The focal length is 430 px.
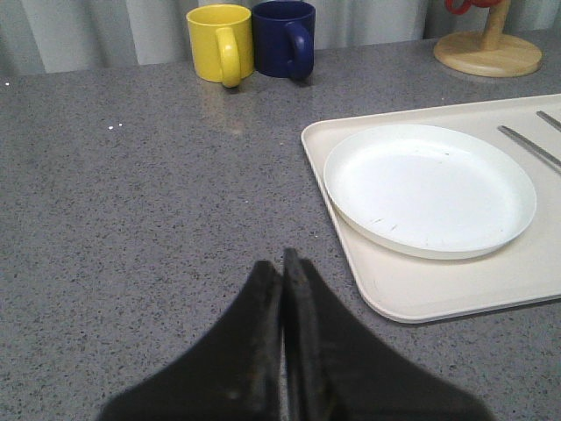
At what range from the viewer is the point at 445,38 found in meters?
0.69

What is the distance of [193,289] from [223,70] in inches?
12.85

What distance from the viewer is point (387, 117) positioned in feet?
1.66

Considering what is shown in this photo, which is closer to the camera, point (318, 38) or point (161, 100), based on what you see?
point (161, 100)

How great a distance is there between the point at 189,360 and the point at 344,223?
0.32 m

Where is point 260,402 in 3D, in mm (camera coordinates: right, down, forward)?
(-3, 29, 60)

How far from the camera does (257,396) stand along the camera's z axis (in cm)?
6.2

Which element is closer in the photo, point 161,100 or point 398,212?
point 398,212

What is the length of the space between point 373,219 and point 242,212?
119 millimetres

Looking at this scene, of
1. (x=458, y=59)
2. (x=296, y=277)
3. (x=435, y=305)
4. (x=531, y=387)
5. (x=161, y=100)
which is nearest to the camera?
(x=296, y=277)

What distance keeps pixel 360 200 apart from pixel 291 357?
31.2 centimetres

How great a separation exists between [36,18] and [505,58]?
0.67 m

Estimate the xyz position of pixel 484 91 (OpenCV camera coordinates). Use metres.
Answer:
(0.267, -0.131, 0.570)

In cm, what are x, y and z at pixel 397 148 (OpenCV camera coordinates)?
(12.5, -4.5, 46.3)

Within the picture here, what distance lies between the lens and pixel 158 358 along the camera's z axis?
11.34 inches

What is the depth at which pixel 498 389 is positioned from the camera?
26.6cm

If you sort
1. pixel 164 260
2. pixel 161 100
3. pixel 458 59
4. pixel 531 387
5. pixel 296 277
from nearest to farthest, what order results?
pixel 296 277, pixel 531 387, pixel 164 260, pixel 161 100, pixel 458 59

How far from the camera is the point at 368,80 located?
60.6 cm

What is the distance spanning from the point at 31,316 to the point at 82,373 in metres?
0.07

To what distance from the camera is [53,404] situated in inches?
10.47

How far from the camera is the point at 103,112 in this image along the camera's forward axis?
550mm

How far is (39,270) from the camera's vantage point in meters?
0.35
